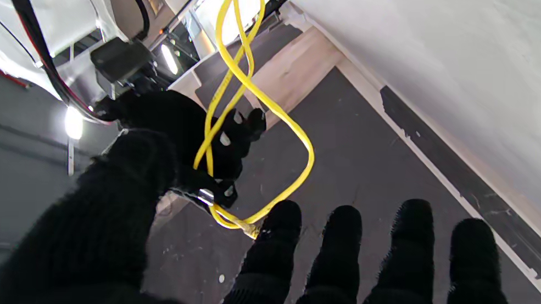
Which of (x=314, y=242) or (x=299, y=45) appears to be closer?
(x=314, y=242)

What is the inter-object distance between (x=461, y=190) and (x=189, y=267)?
0.75m

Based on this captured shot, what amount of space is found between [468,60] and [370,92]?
1.590 feet

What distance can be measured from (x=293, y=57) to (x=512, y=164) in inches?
27.53

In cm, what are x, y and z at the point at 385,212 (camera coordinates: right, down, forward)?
(24.9, 13.0, 62.6)

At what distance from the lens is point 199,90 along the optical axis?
118.7cm

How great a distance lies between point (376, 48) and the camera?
0.51 metres

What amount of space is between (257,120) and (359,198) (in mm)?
430

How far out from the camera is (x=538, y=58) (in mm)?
195

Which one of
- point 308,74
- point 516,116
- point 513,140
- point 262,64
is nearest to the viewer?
point 516,116

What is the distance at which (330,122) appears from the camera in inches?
31.56

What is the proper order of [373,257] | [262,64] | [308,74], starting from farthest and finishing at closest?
[262,64]
[308,74]
[373,257]

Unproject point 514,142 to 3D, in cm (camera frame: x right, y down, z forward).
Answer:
(28.6, -1.1, 32.3)

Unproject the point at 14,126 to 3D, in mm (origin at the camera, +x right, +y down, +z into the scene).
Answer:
(-2053, -203, 2592)

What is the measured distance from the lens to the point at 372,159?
0.69 m

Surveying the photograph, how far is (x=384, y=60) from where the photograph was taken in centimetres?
52.7

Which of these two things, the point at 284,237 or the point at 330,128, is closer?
the point at 284,237

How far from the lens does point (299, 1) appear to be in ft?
2.51

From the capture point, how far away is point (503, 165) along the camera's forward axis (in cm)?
41.2

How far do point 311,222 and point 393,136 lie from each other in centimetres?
28.2

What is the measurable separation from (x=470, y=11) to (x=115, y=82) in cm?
27.8

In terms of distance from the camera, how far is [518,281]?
454 millimetres

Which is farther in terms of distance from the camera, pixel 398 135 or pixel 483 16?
pixel 398 135
